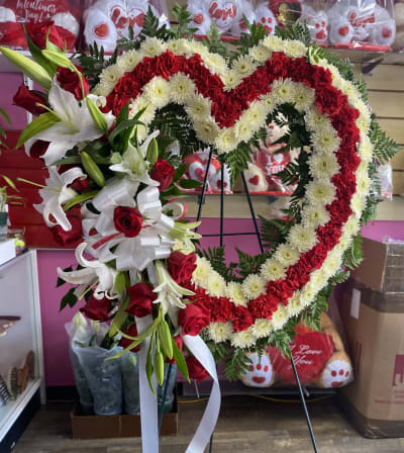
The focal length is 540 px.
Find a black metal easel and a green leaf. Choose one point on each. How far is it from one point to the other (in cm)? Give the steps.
Black metal easel: pixel (262, 250), depth ~ 120.2 cm
Green leaf: pixel (180, 360), depth ~ 98.9 cm
Difference across the image ~ 25.7 cm
Depth difference = 120.2 - 98.9 = 21.3 cm
Straight-line distance = sqrt(difference across the image**2 + depth difference**2) = sqrt(25.7**2 + 21.3**2) = 33.4 cm
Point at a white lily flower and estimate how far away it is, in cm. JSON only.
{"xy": [68, 124], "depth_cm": 92.1}
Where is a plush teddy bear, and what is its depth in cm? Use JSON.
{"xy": [307, 360], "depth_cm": 182.8}
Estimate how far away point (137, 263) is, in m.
0.983
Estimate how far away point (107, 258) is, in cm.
96.6
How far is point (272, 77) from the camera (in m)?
1.121
